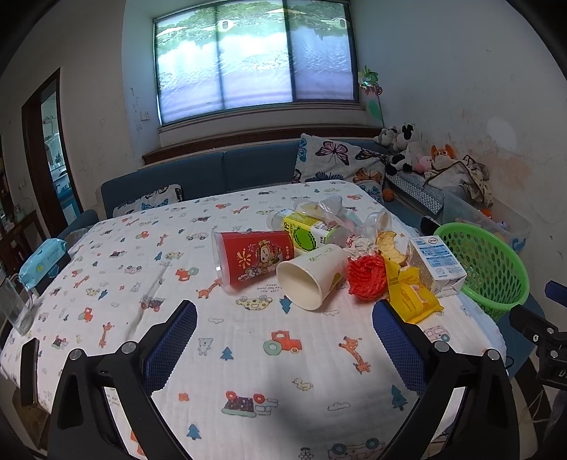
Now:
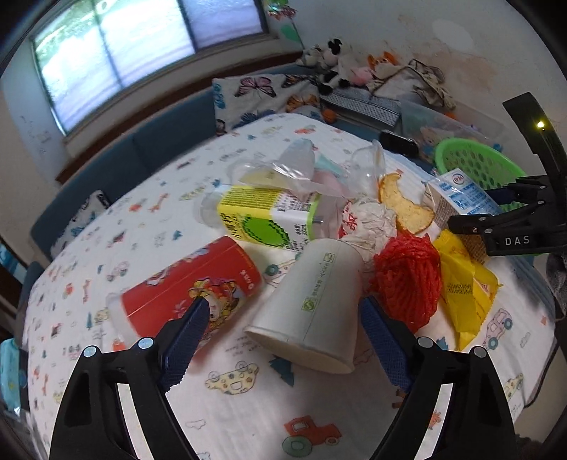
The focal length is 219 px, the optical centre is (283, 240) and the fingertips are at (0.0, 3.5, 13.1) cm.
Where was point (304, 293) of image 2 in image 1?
[311, 256]
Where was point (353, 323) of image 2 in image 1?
[329, 277]
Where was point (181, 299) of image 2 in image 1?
[253, 243]
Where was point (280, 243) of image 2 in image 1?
[310, 248]
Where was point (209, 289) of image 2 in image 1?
[268, 246]
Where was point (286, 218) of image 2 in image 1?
[317, 232]
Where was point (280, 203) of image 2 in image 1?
[317, 225]
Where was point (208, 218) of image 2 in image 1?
[274, 226]
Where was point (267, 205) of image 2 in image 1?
[310, 224]
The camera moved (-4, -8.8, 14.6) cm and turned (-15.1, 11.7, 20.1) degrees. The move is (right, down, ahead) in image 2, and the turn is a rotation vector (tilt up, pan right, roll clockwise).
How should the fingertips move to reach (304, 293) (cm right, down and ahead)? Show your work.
Same point in image 1: (311, 256)
Lens distortion: small
Corrected for the turn = (311, 256) rotated by (15.1, -11.7, -20.1) degrees = (260, 196)
Disparity in y = 196 - 293 = -97 px
Pixels from centre = 196 - 240 = -44 px
Depth = (focal length * move down - pixels from centre * move ahead) / disparity = (219 * (-8.8) - (-44) * 14.6) / (-97) = (-1927.2 - (-642.4)) / (-97) = -1284.8 / (-97) = 13.2 cm
Right of the camera = (x - centre x) * depth / focal length = (304 - 283) * 13.2 / 219 = 1.3 cm
Down from the camera = (y - centre y) * depth / focal length = (293 - 240) * 13.2 / 219 = 3.2 cm
Offset = (right, down, depth) - fingertips = (1.3, 3.2, 13.2) - (0.0, 3.5, 13.1) = (1.3, -0.3, 0.1) cm
Would closing now pinch that exact spot? yes
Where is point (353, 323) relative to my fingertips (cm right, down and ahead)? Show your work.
Same point in image 1: (329, 277)
Lens distortion: too large to triangulate
Estimated depth ~ 12.2 cm
Right of the camera ~ 4.3 cm
Down from the camera ~ 5.1 cm
Offset = (right, down, depth) - fingertips = (4.3, 5.1, 12.2) - (0.0, 3.5, 13.1) = (4.3, 1.6, -0.9) cm
Would closing now pinch that exact spot? maybe
